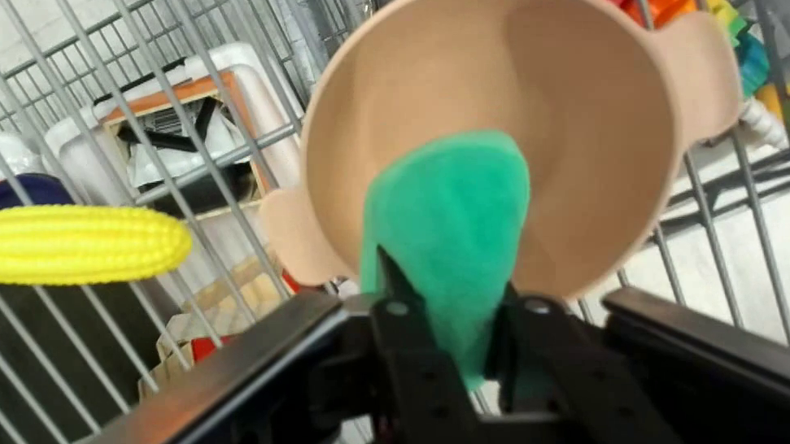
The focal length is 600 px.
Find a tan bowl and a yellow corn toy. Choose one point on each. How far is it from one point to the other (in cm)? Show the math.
Tan bowl: at (499, 50), depth ≈ 21.5 cm
Yellow corn toy: at (46, 244), depth ≈ 23.6 cm
Gap across the image ≈ 18.7 cm
Depth gap = 23.6 − 21.5 = 2.1 cm
Straight-line distance = √(gap across the image² + depth gap²) = √(18.7² + 2.1²) = 18.8 cm
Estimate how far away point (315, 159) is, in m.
0.21
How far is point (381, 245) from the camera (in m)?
0.16
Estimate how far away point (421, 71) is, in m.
0.22
